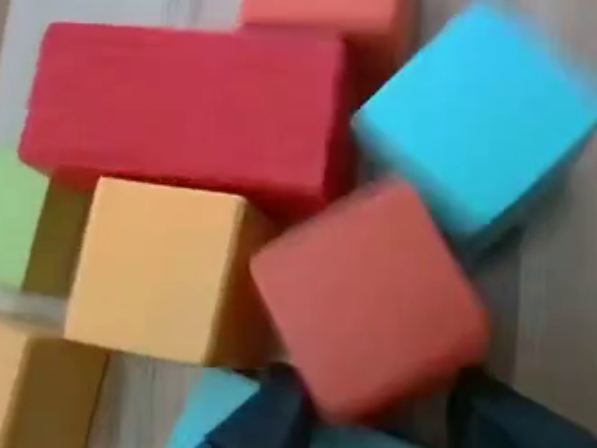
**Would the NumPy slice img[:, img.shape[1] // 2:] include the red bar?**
No.

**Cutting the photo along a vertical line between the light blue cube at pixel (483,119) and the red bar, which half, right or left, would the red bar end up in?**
Left.

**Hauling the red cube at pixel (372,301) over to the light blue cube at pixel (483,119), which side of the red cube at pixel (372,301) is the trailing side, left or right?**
Left.

